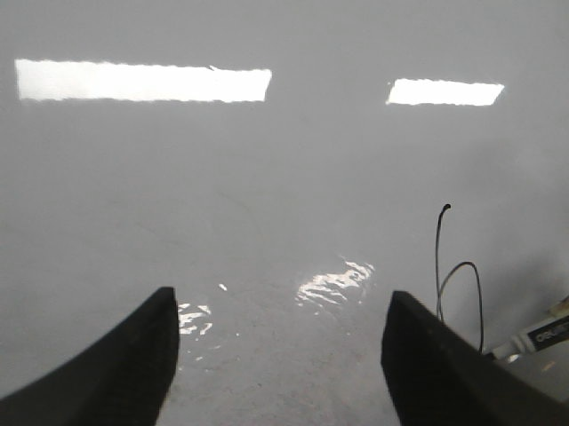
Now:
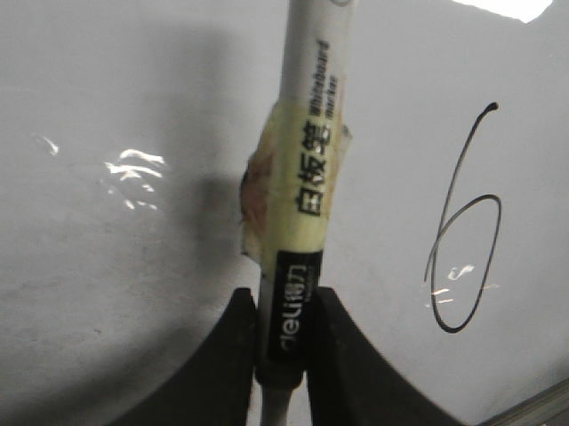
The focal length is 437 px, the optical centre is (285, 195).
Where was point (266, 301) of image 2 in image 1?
moved
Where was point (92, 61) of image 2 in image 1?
[234, 247]
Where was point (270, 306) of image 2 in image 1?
moved
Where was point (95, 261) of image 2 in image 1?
[252, 347]
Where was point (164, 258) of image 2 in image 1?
[283, 340]
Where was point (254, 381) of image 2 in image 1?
on the gripper
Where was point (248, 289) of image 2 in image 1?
on the gripper
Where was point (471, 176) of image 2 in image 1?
[441, 256]
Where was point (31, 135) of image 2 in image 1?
[215, 288]
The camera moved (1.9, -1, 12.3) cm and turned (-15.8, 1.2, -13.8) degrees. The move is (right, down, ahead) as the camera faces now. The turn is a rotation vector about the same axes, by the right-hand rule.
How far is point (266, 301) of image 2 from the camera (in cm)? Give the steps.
Match in image 1: it moved, so can't triangulate
Depth by eye ≈ 9.5 cm
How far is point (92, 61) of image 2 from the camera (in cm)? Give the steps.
Match in image 1: (234, 247)
Lens distortion: small
Corrected for the turn = (234, 247) rotated by (15.8, -1.2, 13.8) degrees = (228, 112)
Disparity in x = 228 - 92 = 136 px
Pixels from centre = 228 - 285 = -57 px
Depth = (focal length · move right - pixels from centre · move ahead) / disparity = (437 · 1.9 - (-57) · 12.3) / 136 = (830.3 - (-701.1)) / 136 = 1531.4 / 136 = 11.3 cm
